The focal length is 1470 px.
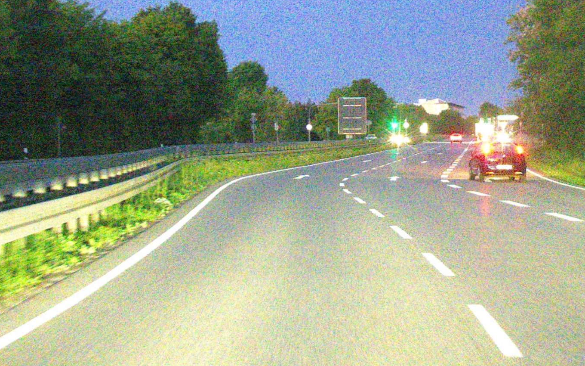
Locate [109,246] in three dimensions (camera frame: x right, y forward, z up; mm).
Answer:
(-2389, 19316, -829)

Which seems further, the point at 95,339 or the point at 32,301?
the point at 32,301

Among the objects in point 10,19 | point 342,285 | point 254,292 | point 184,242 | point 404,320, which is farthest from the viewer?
point 10,19

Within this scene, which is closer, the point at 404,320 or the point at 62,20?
the point at 404,320

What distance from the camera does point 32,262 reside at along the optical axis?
15.7m

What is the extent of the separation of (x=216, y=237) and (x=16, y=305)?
9.35 meters

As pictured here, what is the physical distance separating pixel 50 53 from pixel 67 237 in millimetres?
58174

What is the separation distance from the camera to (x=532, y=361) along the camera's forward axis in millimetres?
10482

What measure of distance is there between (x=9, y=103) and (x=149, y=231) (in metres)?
50.5

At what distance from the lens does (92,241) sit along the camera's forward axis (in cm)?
2072

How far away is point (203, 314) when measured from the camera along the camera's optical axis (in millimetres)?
12695

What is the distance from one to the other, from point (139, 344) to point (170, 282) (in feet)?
14.5

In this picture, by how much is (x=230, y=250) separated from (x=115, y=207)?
2.41 m

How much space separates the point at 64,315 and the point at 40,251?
5483 mm

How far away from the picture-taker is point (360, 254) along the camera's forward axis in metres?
19.8

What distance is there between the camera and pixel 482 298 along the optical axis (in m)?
14.5

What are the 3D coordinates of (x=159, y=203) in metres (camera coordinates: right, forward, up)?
(-2.71, 30.02, -0.41)

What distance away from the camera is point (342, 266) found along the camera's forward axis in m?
17.9

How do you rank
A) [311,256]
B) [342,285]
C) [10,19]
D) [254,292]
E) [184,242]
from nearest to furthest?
1. [254,292]
2. [342,285]
3. [311,256]
4. [184,242]
5. [10,19]

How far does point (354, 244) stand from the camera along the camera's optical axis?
21.6 metres

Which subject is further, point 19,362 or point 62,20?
point 62,20

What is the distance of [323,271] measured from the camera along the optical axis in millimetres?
17114

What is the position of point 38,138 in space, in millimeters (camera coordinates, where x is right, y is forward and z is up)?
(-13404, 77691, 2342)
